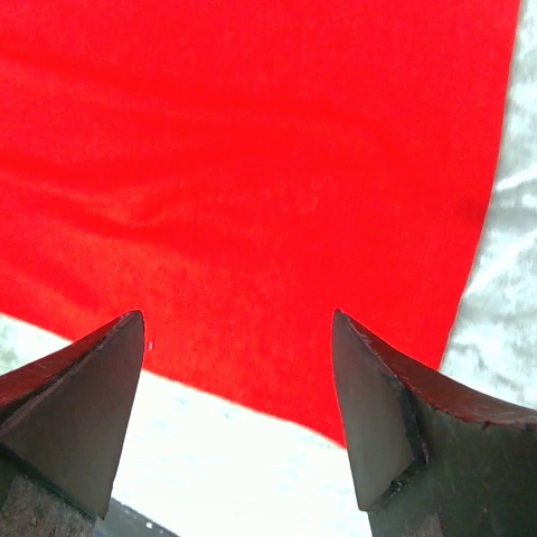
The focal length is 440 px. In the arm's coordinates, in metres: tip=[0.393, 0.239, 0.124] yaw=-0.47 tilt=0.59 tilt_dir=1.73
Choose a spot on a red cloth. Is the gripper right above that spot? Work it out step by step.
Red cloth: pixel (236, 170)
Spot straight below the gripper: (316, 227)
Error right in the image ≈ -0.046 m
Error up in the image ≈ 0.028 m
Image right, in the arm's axes = (cos(yaw), sin(yaw)) = (cos(-0.47), sin(-0.47)) = (0.892, -0.453)
Image up, in the arm's axes = (-sin(yaw), cos(yaw)) = (0.453, 0.892)
Move = error right × image right + error up × image up = -0.046 × (0.892, -0.453) + 0.028 × (0.453, 0.892) = (-0.028, 0.046) m
New position = tip + move = (0.393, 0.239) + (-0.028, 0.046) = (0.365, 0.285) m
Length of the move = √((-0.028)² + 0.046²) = 0.054 m
Lined up (within 0.02 m)? 0.054 ≥ 0.02, so no
